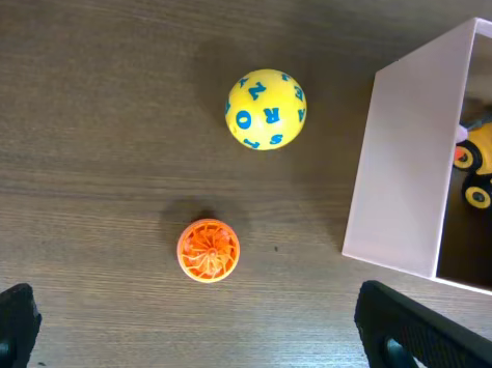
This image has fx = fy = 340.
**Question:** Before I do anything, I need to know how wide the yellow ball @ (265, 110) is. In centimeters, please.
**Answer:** Just about 6.2 cm.

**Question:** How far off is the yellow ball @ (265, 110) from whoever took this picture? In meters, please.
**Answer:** The yellow ball @ (265, 110) sits about 0.252 m away.

